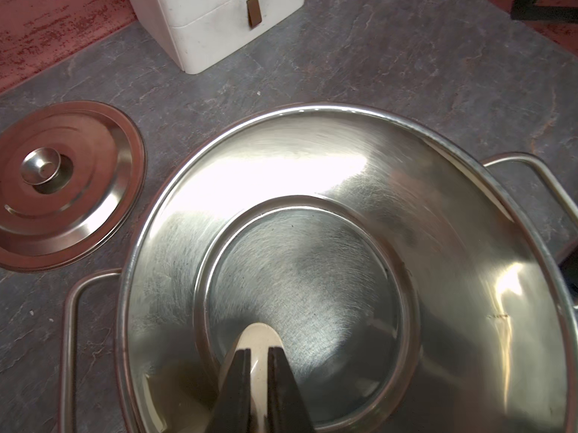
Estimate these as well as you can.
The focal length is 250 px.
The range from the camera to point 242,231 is 13 in.
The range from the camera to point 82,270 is 12 in.
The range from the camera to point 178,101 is 16 in.
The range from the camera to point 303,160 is 10 in.
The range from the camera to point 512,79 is 18 in.
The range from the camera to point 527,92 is 17 in.
